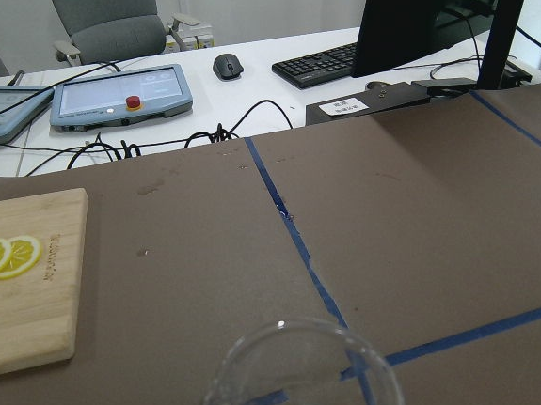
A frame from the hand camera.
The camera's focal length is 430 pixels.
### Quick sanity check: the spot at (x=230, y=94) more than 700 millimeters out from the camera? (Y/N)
Y

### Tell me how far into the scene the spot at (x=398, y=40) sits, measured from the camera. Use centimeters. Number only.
73.9

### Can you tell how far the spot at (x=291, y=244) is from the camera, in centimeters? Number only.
48.6

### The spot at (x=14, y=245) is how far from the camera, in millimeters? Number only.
461

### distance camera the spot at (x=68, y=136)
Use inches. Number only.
34.7

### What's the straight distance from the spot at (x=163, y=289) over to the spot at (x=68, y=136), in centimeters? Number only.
58.1

